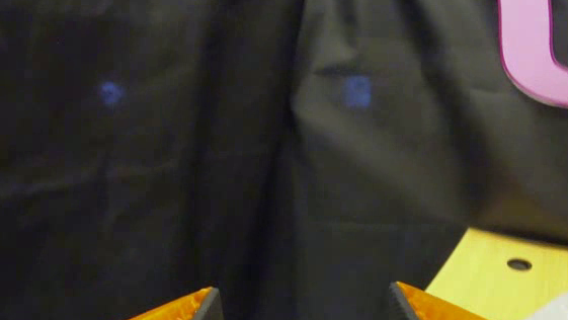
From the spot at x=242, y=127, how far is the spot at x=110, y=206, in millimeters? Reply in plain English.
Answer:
A string stretched from the spot at x=242, y=127 to the spot at x=110, y=206 would measure 242 mm.
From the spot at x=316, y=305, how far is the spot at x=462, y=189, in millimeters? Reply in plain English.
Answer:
A string stretched from the spot at x=316, y=305 to the spot at x=462, y=189 would measure 473 mm.
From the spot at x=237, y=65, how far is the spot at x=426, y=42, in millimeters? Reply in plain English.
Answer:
A string stretched from the spot at x=237, y=65 to the spot at x=426, y=42 would measure 367 mm.
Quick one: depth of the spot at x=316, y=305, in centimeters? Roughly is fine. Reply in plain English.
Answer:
Measured from the camera, the spot at x=316, y=305 is 74 cm away.
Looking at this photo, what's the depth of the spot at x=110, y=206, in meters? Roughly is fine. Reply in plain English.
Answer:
Measured from the camera, the spot at x=110, y=206 is 0.32 m away.
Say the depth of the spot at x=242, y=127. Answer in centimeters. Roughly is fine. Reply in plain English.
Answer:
The spot at x=242, y=127 lies at roughly 49 cm from the camera.
